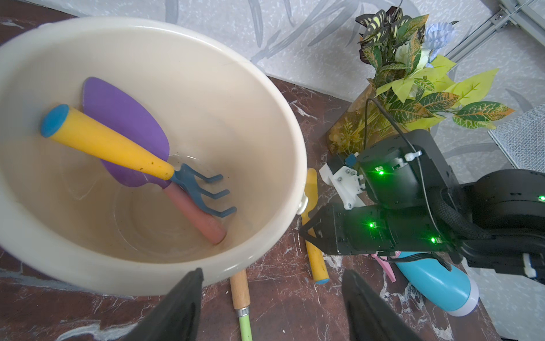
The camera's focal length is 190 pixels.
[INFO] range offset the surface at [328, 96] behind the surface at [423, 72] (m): 0.31
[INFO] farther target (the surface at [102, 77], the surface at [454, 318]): surface at [454, 318]
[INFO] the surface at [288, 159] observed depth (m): 0.19
